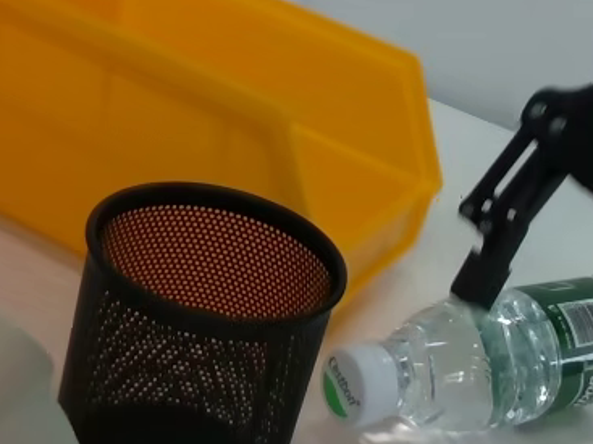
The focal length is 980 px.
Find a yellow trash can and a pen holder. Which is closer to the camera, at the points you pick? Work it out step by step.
Yellow trash can: pixel (189, 84), depth: about 40.3 cm
Pen holder: pixel (199, 376), depth: about 28.9 cm
Comparison: 28.9 < 40.3
Closer to the camera: pen holder
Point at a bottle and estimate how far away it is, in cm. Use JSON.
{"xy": [514, 354], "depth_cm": 41.8}
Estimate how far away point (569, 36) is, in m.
0.81
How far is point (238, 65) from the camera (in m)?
0.54
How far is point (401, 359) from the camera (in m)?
0.40
